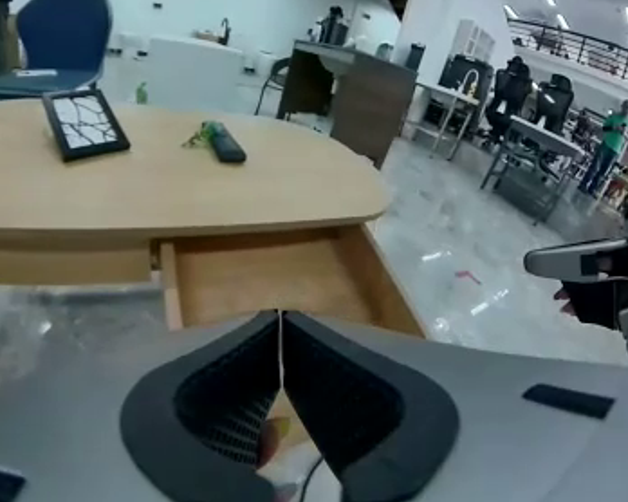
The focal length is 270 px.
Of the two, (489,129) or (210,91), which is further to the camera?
(489,129)

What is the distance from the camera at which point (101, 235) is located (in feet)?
0.798

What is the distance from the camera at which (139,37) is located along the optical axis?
10.517 feet

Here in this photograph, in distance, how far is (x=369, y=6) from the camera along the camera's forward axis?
406.1 centimetres

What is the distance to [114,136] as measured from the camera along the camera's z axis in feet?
1.120

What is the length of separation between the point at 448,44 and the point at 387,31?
2.354 m

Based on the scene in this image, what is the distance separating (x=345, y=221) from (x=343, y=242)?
0.350ft

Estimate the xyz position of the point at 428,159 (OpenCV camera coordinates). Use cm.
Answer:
(129.8, -95.4, 282.6)

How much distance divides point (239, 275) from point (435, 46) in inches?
153.73

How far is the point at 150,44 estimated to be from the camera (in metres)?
1.367

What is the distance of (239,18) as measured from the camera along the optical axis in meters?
3.671

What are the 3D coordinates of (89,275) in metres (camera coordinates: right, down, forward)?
(-0.301, 0.051, 0.308)

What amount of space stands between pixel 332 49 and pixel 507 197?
7.762 ft

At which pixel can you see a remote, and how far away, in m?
(222, 141), 0.444 m

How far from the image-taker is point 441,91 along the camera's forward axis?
265.5 centimetres

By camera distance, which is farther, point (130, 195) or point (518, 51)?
point (518, 51)

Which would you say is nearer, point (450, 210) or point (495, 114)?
point (450, 210)

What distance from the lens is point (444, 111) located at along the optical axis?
3014 mm

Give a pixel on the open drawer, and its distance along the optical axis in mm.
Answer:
[262,273], 428 mm
